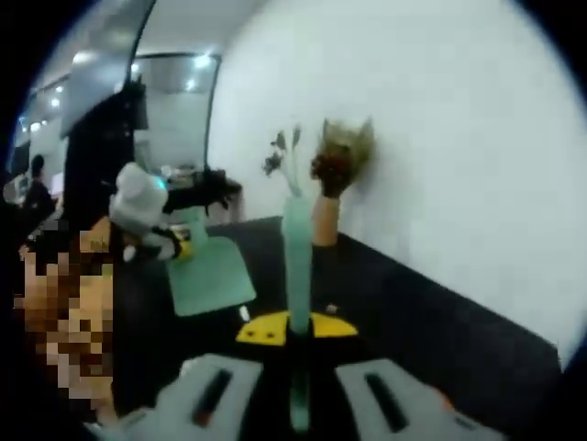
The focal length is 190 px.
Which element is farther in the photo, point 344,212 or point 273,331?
point 344,212

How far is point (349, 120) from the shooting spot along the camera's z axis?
0.545m

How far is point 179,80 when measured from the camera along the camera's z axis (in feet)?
4.942

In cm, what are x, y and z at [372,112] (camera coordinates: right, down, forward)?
(21.2, -32.3, 47.6)

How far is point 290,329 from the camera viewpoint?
3.50 inches

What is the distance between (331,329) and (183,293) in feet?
0.914

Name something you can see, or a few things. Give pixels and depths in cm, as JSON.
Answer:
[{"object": "dustpan", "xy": [206, 266], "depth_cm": 31.1}, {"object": "mint-green broom handle", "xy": [296, 266], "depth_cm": 7.4}]

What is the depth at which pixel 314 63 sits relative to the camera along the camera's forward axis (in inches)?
23.52

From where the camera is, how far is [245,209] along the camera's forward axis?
1.281m

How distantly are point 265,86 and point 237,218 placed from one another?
3.160ft

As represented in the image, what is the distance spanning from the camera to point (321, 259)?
47.2 centimetres

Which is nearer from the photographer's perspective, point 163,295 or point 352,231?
point 163,295

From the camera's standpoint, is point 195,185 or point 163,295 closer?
point 163,295

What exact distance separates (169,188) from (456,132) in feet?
4.594

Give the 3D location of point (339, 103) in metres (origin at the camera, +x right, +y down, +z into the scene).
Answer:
(0.132, -0.403, 0.559)

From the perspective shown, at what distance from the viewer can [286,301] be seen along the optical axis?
321mm

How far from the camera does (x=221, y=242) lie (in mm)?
333

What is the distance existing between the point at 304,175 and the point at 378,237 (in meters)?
0.389
